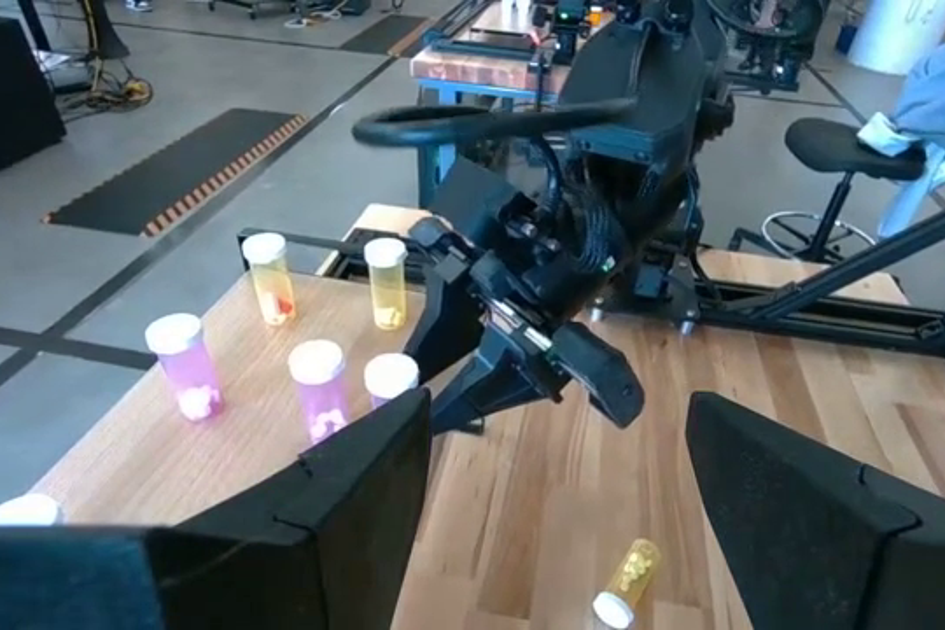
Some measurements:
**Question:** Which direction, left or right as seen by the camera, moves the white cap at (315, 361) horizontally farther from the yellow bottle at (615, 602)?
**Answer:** Left.

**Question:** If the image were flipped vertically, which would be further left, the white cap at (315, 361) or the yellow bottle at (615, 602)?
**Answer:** The white cap.

